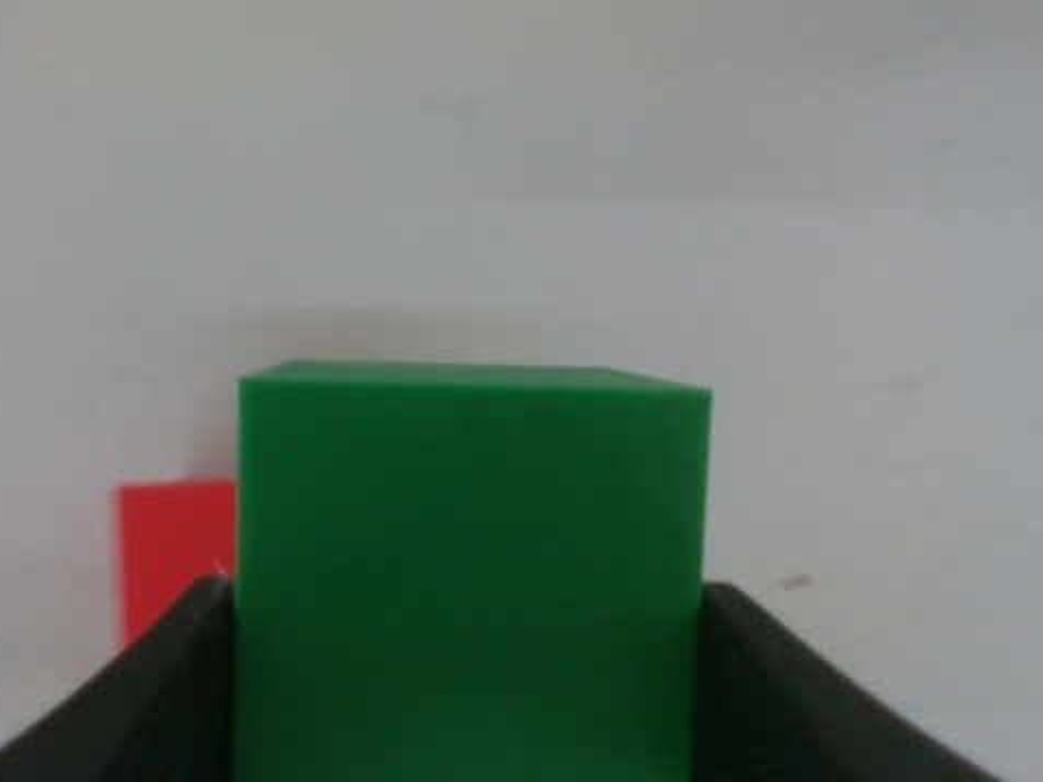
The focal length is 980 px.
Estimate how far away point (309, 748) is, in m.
0.11
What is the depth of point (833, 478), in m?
0.27
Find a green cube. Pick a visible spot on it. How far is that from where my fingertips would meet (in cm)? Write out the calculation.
Where the fingertips would meet: at (457, 650), depth: about 11.9 cm
Green cube: at (472, 498), depth: about 10.8 cm
Forward = object depth - fingertip depth = 10.8 - 11.9 = -1.1 cm
Right of the fingertips: about 0.1 cm
Down from the fingertips: about -1.9 cm
Distance = sqrt(forward^2 + right^2 + down^2) = sqrt((-1.1)^2 + 0.1^2 + (-1.9)^2) = 2.2 cm
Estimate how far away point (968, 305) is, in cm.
27.3
